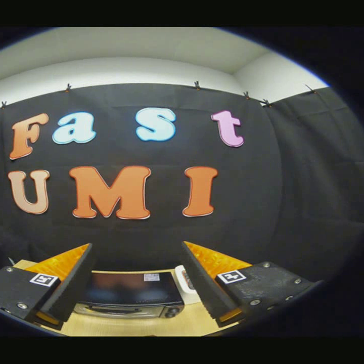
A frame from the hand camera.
The toaster oven at x=130, y=295 closer than 25 centimeters to the lens? Answer in JSON.
=> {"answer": false}
Need depth of pixel x=135, y=115 from the camera. Use cm. Answer in JSON.
=> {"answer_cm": 79.3}
I need the actual distance from pixel x=194, y=168 to the toaster oven at x=130, y=295, not the on-screen one. Use cm. Answer in JSON.
=> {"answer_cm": 72.8}
Is it pixel x=89, y=206 or pixel x=150, y=79 that's closer to the camera? Answer in JSON.
=> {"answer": "pixel x=89, y=206"}
